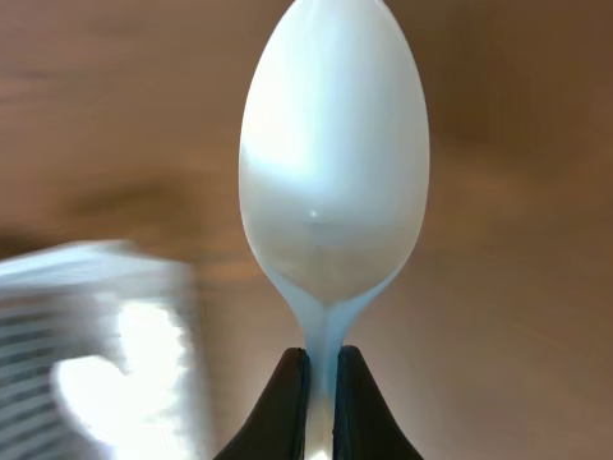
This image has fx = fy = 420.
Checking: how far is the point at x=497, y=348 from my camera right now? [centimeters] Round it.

27cm

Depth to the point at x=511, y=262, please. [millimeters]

275mm

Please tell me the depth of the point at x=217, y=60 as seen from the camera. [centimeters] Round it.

33cm

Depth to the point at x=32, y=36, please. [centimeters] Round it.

37cm

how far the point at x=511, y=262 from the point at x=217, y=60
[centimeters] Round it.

27cm

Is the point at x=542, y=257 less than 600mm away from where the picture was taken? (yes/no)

yes

